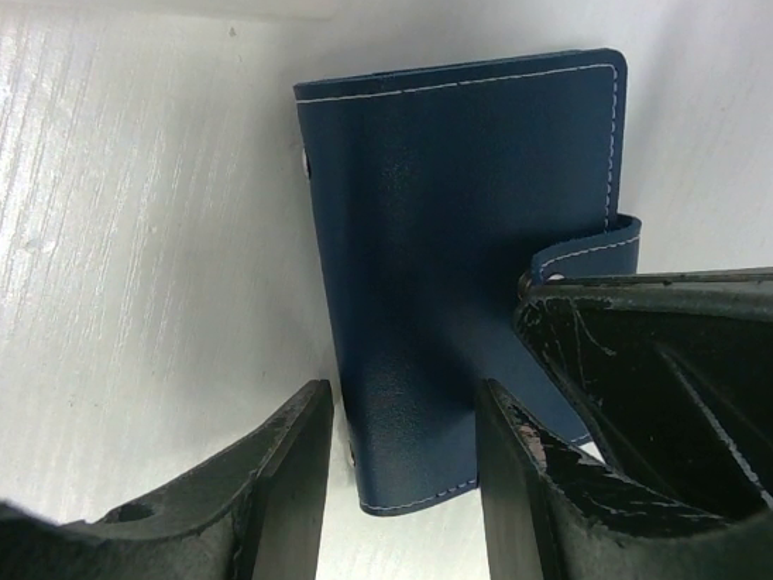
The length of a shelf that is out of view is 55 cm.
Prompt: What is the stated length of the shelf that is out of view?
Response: 55 cm

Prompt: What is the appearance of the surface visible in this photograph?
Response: A white, faintly streaked surface.

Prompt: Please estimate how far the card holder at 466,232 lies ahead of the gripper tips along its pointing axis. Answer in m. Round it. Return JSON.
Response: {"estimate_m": 0.02}

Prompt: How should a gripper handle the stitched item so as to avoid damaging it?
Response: Grip it gently by its edges.

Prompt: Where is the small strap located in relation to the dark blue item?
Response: The strap is at the right-hand edge of the dark blue item, folded over its front.

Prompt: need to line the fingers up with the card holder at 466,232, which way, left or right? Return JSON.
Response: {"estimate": "right"}

